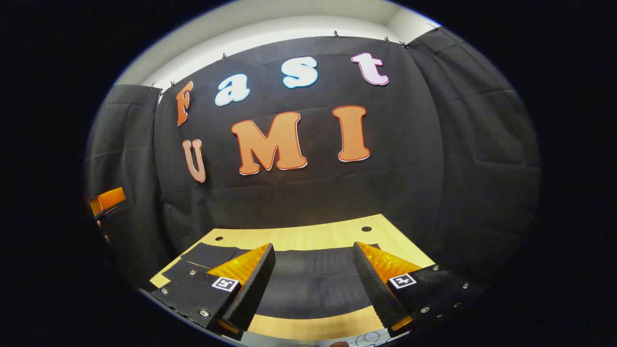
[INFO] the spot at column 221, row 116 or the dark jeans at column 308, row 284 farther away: The spot at column 221, row 116.
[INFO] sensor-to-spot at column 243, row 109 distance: 67.4 centimeters.
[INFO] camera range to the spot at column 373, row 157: 73.1 centimeters.
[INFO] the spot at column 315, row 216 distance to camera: 83.4 centimeters.
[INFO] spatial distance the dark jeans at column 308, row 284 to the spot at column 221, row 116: 95.2 centimeters.
